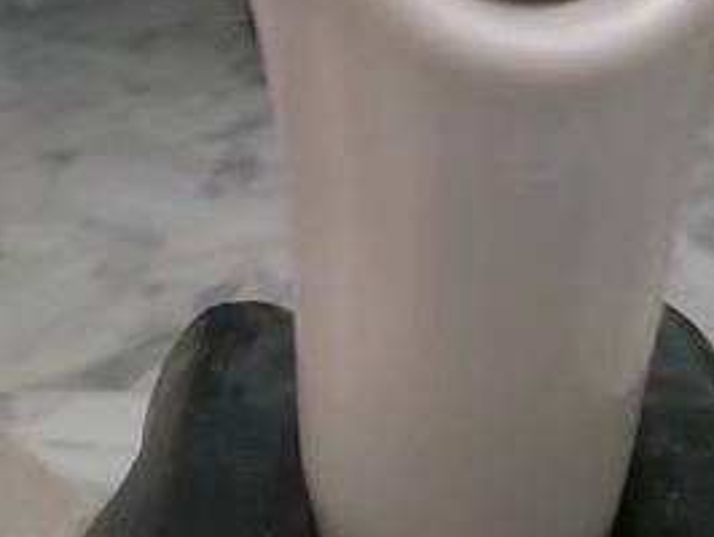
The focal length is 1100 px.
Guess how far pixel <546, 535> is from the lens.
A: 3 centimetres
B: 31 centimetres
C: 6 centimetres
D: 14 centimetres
C
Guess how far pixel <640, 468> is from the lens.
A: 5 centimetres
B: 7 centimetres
B
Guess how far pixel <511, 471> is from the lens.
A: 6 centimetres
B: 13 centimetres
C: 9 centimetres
A
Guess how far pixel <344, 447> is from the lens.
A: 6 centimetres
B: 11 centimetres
A
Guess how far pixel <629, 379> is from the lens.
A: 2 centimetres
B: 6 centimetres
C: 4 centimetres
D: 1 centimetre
B
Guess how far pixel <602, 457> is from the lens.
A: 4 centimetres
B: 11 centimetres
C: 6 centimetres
C
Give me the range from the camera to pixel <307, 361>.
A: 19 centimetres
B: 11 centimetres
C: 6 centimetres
C
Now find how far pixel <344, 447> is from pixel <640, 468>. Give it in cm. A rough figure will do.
2 centimetres
